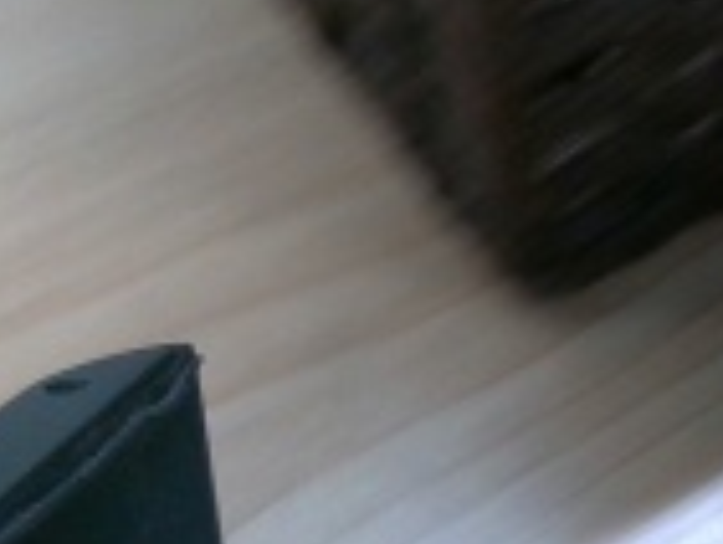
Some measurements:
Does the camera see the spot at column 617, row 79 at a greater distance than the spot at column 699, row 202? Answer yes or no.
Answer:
No.
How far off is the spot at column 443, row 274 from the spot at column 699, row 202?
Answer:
~0.038m.
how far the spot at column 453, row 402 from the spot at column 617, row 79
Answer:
~0.048m.
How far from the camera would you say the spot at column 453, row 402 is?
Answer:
~0.152m.
